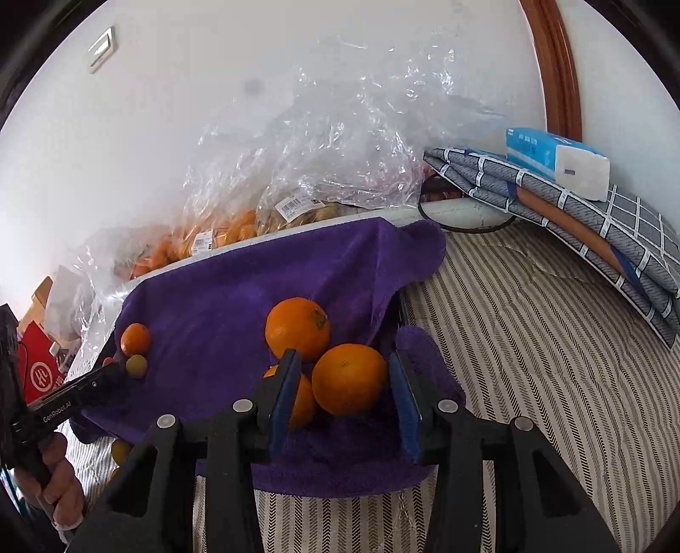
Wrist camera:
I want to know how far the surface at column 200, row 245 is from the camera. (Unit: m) 0.343 m
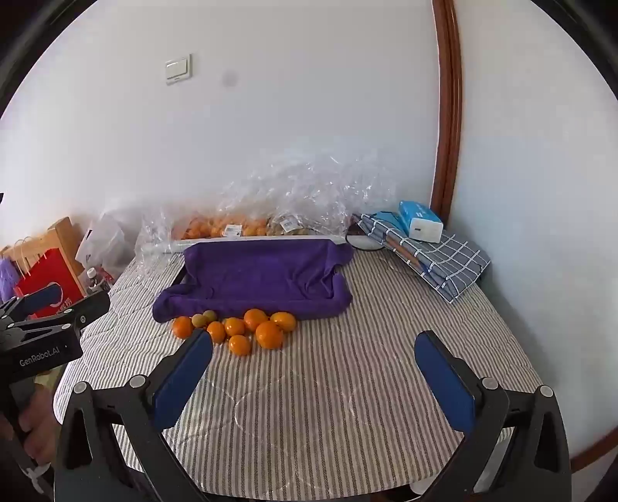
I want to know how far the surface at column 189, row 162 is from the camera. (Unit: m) 0.591 m
